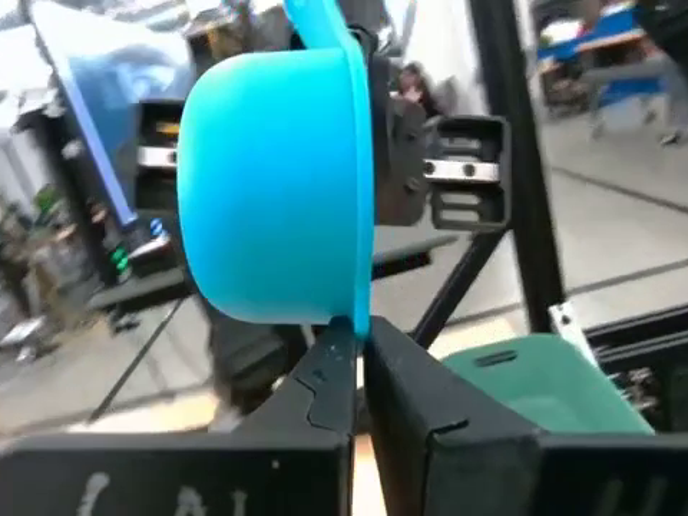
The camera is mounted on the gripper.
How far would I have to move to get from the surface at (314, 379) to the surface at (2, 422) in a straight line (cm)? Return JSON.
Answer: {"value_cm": 355.4}
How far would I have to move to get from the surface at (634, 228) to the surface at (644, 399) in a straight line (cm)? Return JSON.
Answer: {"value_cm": 247.9}
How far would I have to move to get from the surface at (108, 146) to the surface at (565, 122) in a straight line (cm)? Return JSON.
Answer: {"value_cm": 530.9}
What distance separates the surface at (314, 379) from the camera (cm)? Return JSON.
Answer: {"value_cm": 7.3}
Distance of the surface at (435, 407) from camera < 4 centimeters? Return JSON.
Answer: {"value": false}
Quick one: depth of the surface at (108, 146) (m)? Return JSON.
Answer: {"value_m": 0.844}
